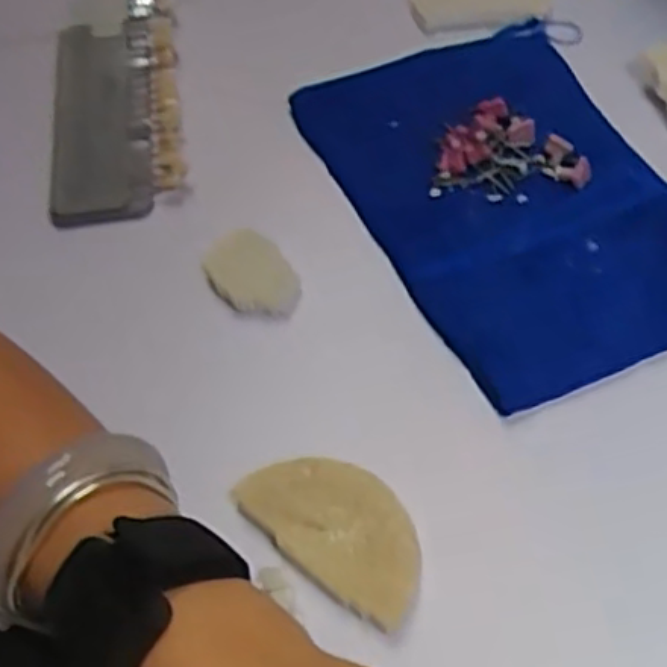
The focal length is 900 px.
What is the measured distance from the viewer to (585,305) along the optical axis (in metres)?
0.385

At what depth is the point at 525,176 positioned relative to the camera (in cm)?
43.8

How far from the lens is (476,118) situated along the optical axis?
1.469ft

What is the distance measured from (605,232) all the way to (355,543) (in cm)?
18.6

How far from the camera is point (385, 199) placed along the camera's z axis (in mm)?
444

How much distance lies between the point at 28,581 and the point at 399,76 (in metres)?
0.329

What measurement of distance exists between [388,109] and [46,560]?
0.979 ft

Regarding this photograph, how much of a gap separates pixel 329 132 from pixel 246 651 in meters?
0.301

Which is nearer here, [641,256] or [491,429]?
[641,256]

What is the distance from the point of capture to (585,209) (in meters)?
0.421

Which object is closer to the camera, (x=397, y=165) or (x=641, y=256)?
(x=641, y=256)

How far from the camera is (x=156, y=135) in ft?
1.565

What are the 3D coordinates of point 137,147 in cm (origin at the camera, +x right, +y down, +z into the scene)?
(-10.5, -9.9, 47.8)

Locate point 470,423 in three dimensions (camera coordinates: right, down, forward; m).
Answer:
(0.092, 0.060, 0.605)

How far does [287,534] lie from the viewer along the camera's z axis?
1.085ft

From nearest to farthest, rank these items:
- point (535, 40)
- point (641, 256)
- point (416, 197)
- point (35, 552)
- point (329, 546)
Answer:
point (35, 552) → point (329, 546) → point (641, 256) → point (416, 197) → point (535, 40)

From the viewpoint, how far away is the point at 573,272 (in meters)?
0.398

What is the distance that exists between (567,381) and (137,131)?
26.5cm

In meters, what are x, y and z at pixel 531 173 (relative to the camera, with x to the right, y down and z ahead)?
(0.096, -0.078, 0.440)

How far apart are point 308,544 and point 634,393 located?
29.9 cm

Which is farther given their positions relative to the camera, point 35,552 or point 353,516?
point 353,516

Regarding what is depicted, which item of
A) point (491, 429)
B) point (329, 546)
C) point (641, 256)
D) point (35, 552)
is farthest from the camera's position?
point (491, 429)

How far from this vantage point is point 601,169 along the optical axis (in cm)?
44.0
